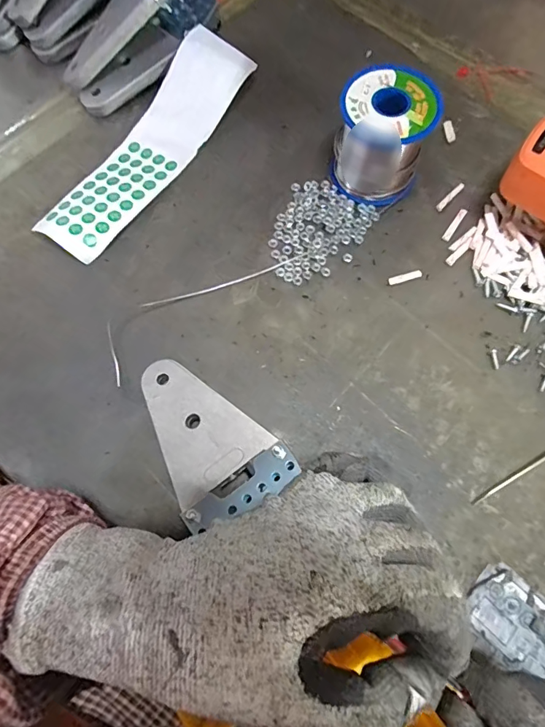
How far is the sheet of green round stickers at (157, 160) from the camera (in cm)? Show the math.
Endpoints: (230, 45), (66, 251)
True size ≈ 20.7 cm
Size in the image = √((230 − 66)² + (251 − 45)²) = 263 px
Focal length ≈ 430 px
Distance = focal length × true size ÷ size in the image = 430 × 20.7 ÷ 263 = 33.8 cm
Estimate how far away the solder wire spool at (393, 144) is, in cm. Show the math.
Endpoints: (385, 64), (385, 206)
True size ≈ 10.2 cm
Size in the image = 206 − 64 = 142 px
Distance = focal length × true size ÷ size in the image = 430 × 10.2 ÷ 142 = 30.9 cm
